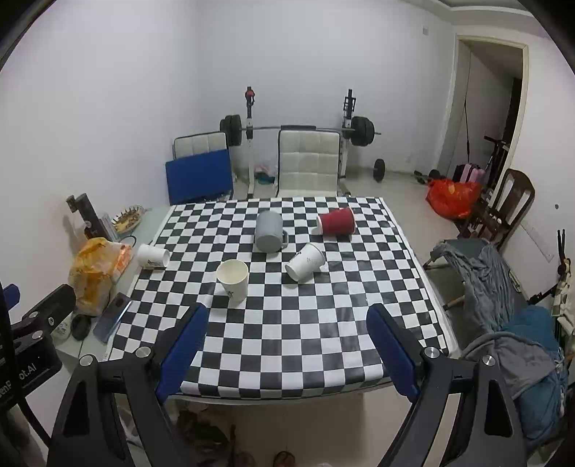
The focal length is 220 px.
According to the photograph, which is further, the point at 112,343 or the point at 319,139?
the point at 319,139

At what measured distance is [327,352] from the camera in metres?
0.459

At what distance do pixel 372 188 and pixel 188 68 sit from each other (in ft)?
8.160

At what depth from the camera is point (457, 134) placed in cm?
238.9

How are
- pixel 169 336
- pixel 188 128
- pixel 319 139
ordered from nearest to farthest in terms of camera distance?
1. pixel 169 336
2. pixel 319 139
3. pixel 188 128

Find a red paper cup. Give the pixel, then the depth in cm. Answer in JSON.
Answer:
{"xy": [336, 221], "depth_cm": 72.4}

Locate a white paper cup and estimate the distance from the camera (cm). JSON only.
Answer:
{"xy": [234, 280], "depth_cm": 53.1}

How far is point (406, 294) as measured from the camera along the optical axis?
57.7 centimetres

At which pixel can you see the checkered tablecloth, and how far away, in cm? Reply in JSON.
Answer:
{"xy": [306, 325], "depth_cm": 51.5}

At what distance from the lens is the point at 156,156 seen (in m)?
1.251

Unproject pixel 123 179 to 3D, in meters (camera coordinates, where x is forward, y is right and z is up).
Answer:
(0.910, -0.849, 0.291)

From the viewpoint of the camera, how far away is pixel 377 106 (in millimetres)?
2279

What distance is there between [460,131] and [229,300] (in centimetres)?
372.6

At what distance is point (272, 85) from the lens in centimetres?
207.4

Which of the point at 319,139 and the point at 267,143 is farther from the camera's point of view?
the point at 267,143

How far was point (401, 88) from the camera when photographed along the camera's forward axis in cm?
210.4

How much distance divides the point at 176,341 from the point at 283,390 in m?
0.424

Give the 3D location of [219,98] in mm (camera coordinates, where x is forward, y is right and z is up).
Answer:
(2091, -751, 1524)

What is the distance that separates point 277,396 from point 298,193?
1351mm

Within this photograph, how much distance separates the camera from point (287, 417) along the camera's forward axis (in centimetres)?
85.4

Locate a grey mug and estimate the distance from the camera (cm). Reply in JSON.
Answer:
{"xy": [269, 231], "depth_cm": 66.1}
